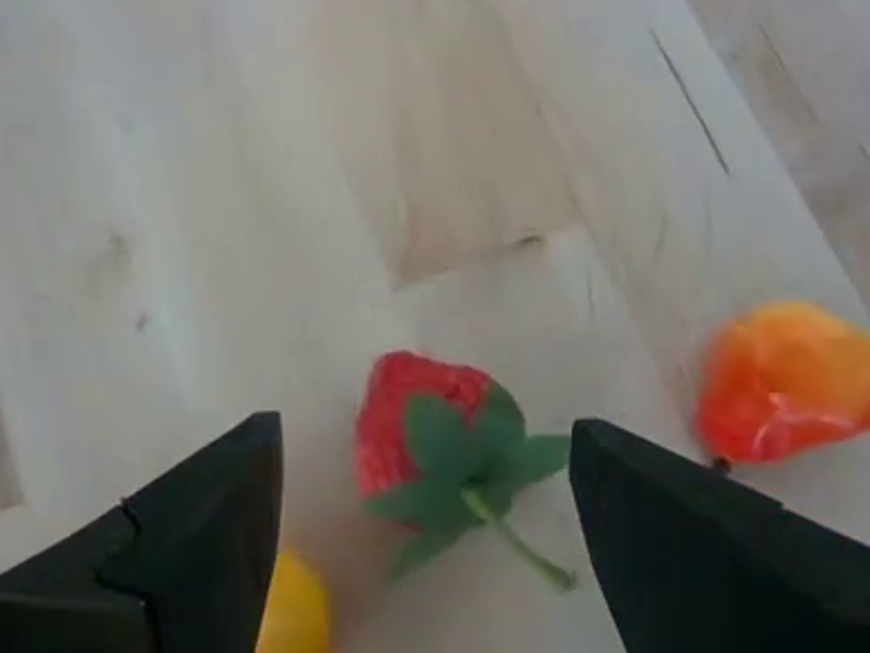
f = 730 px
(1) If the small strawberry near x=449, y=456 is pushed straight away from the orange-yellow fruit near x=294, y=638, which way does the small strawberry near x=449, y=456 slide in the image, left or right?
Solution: right
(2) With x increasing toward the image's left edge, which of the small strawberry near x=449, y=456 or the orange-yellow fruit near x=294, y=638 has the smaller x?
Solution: the small strawberry
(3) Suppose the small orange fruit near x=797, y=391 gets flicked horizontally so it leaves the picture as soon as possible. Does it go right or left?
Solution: right
